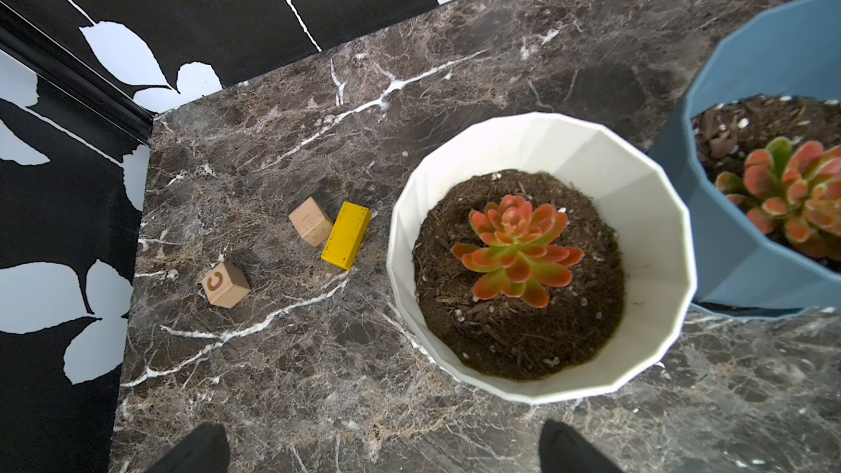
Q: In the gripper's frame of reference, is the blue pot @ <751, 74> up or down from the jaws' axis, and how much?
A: up 0.090 meters
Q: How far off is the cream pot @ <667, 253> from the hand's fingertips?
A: 0.151 meters
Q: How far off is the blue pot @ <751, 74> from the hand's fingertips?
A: 0.273 meters
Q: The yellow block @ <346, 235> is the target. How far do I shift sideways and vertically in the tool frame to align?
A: left 0.034 meters / down 0.038 meters
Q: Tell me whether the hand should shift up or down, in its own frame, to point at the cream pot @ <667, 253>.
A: up
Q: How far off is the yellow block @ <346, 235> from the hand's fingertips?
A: 0.230 meters
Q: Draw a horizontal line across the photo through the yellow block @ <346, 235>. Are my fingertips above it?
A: no
